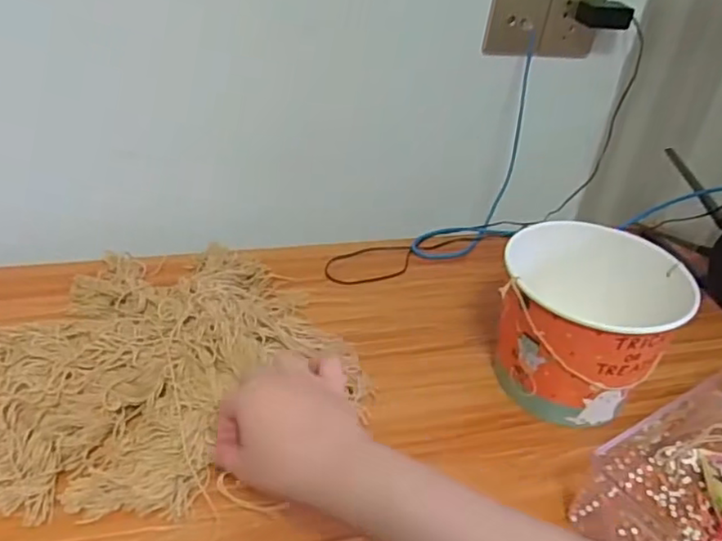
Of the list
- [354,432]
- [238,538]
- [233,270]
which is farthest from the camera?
[233,270]

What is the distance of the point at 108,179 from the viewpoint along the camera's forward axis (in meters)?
1.02

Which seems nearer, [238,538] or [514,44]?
[238,538]

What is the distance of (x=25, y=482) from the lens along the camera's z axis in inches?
19.28

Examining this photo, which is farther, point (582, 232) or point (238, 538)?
point (582, 232)

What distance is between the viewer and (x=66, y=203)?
3.310 feet

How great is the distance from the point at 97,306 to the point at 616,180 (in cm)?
79.7

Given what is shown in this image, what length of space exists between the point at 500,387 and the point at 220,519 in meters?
0.29

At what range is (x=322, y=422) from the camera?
1.330 ft

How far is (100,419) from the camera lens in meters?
0.54

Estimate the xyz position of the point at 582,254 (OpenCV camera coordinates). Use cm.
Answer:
(20.7, -1.5, 60.0)

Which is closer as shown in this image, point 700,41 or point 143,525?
point 143,525

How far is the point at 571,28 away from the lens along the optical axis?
92.3cm

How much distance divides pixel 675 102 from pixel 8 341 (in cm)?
87.0

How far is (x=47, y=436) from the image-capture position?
0.51 metres

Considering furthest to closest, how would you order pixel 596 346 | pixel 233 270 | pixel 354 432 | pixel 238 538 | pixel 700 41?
pixel 700 41 > pixel 233 270 > pixel 596 346 > pixel 238 538 > pixel 354 432

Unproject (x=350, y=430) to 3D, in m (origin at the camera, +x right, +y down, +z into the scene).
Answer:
(-0.007, 0.100, 0.400)

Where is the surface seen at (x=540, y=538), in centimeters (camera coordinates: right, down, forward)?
(9.5, 14.2, 33.7)

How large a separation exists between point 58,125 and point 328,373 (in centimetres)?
72.4

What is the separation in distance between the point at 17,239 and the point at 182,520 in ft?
2.25

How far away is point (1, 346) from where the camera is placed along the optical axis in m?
0.57

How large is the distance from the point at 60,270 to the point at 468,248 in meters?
0.48

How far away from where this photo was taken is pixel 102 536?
18.43 inches
